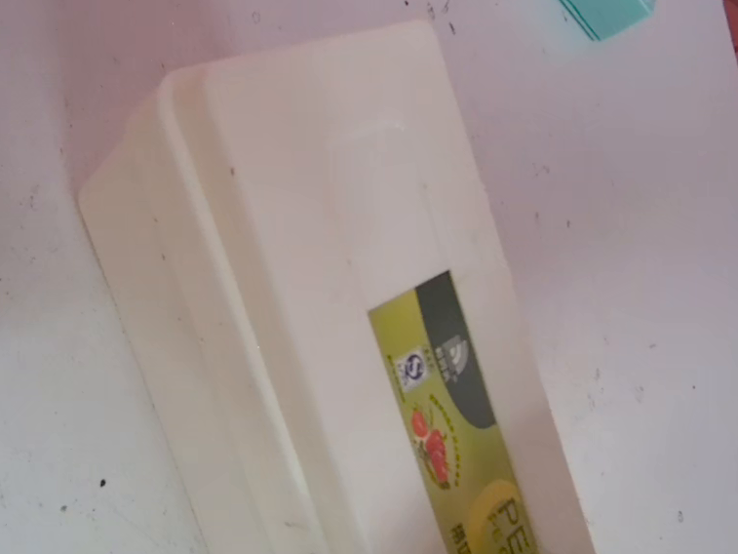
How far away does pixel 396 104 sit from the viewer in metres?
0.181

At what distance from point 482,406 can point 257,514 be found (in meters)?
0.067

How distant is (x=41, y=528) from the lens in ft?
0.560

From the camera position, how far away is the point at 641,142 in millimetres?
434

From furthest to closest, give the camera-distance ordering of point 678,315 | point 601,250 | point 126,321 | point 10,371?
1. point 678,315
2. point 601,250
3. point 126,321
4. point 10,371

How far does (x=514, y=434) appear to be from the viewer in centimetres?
19.4

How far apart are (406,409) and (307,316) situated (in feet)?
0.119

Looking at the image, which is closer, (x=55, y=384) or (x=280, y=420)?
(x=280, y=420)

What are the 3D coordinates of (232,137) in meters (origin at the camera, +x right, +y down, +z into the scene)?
(-0.031, -0.029, 0.145)

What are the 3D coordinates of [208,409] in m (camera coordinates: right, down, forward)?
(-0.045, 0.034, 0.174)

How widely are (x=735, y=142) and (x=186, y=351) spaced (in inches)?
18.21

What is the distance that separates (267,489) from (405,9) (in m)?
0.225

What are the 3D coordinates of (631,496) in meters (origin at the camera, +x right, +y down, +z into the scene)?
(0.131, 0.109, 0.372)

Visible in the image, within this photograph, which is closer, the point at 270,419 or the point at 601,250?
the point at 270,419

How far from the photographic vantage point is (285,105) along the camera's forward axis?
0.156 meters

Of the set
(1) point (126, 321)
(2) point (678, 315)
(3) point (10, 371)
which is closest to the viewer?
(3) point (10, 371)

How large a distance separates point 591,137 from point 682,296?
0.112 m

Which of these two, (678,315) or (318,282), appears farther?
(678,315)

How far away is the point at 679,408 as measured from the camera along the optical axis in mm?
418

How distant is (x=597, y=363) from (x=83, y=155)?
279 millimetres

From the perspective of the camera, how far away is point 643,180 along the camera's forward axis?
0.430 meters

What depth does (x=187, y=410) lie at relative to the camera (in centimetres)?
18.3

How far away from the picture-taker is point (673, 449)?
40.7 cm
